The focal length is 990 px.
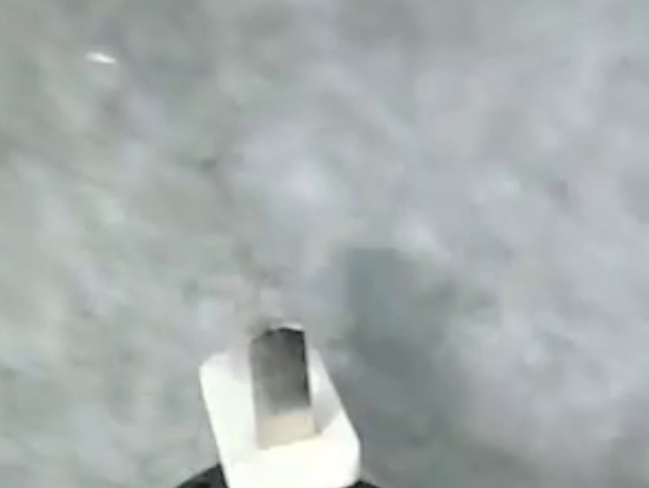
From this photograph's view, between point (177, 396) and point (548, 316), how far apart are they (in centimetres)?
5.5

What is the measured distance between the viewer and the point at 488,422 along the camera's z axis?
0.137m

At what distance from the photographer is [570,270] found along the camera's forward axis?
0.411 feet

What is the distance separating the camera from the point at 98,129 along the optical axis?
128 millimetres

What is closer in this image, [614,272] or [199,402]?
[614,272]

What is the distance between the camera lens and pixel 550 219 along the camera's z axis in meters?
0.123

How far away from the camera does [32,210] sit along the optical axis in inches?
5.34

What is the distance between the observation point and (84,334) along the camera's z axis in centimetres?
14.3

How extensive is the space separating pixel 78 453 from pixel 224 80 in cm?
6.5

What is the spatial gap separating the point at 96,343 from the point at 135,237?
1.9 centimetres

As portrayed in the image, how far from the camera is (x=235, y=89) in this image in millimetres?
123

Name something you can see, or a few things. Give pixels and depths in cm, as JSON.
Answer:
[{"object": "white two-prong plug", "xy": [277, 418], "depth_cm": 11.3}]

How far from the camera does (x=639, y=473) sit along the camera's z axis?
0.449ft

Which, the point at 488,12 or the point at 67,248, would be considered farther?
the point at 67,248

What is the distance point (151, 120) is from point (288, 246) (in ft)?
0.076

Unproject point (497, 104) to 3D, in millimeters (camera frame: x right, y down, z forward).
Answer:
(20, -16, 118)

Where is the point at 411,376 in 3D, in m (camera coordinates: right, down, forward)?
(0.012, 0.018, 0.136)
